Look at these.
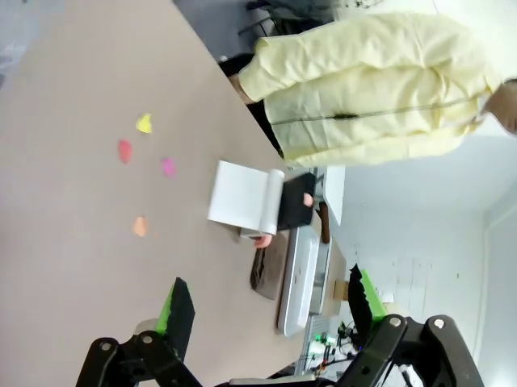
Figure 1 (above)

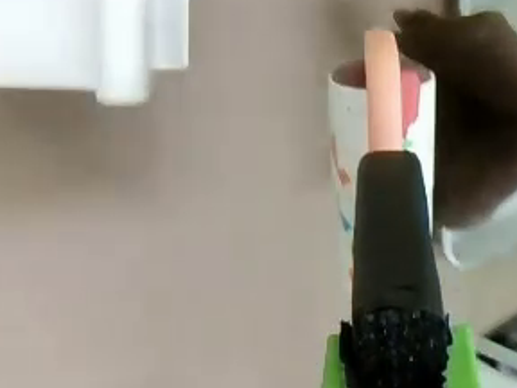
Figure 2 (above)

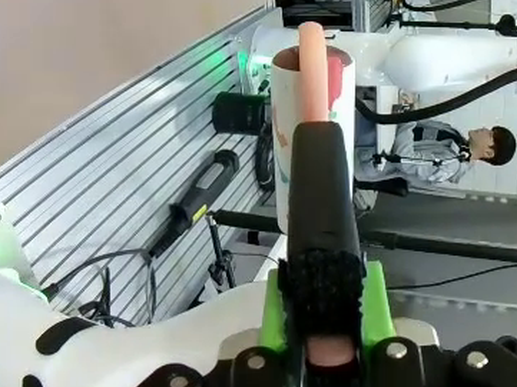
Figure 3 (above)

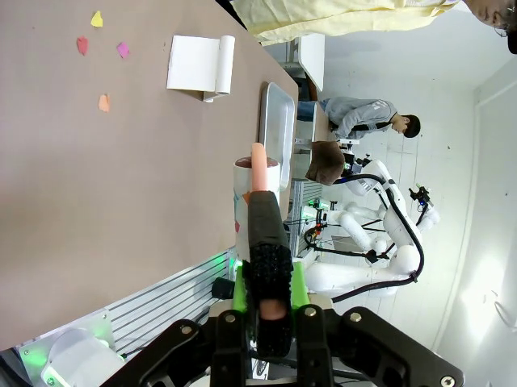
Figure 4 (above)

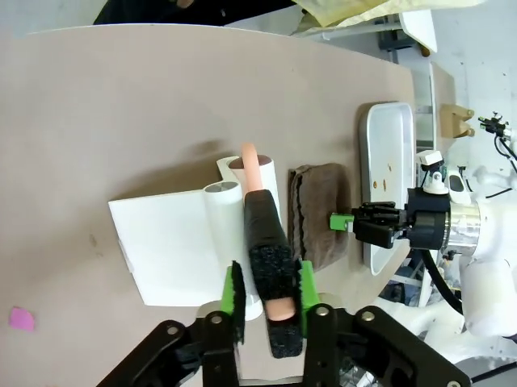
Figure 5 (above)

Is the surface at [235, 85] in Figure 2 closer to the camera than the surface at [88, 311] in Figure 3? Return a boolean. True
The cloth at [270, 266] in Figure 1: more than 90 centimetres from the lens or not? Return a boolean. False
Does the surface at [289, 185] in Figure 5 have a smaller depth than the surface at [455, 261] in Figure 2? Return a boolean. True
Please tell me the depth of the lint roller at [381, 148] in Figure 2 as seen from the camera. 20.0 centimetres
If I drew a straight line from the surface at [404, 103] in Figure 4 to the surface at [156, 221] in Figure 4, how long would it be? 381.0 centimetres
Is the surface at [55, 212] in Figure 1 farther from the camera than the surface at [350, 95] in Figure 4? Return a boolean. False
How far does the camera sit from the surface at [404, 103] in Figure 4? 338.8 centimetres
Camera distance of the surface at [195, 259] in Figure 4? 63.1 centimetres
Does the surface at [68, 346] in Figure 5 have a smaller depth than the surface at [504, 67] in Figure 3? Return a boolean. True
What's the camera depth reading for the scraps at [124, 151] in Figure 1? 29.5 centimetres
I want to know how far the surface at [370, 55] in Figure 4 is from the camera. 308.6 centimetres
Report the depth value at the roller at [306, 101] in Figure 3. 20.9 centimetres
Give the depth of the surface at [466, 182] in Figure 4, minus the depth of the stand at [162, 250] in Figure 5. 292.0 centimetres
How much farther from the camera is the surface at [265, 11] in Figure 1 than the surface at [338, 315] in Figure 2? 206.7 centimetres
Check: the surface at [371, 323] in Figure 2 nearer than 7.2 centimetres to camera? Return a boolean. False
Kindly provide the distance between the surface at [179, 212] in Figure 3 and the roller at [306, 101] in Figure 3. 66.7 centimetres
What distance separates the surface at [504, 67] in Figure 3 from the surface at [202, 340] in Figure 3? 75.1 centimetres
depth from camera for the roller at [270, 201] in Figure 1 47.1 centimetres
